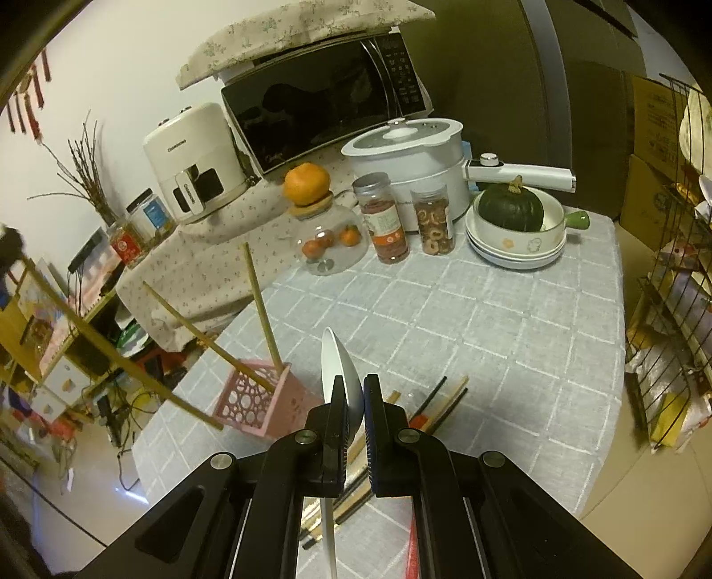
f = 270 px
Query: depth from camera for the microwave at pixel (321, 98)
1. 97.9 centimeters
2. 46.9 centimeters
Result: 2
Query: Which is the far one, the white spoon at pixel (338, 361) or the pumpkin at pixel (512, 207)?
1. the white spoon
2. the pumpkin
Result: 2
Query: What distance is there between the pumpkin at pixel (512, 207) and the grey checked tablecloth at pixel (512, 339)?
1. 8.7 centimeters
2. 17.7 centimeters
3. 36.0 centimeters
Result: 2
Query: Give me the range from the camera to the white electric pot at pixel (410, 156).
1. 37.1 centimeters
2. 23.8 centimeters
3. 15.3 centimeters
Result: 1
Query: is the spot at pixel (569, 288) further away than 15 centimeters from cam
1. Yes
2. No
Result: 1
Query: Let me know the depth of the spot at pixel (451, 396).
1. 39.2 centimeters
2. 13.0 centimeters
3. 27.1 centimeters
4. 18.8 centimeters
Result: 3
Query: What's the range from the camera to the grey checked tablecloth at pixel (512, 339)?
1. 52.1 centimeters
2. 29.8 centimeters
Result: 2
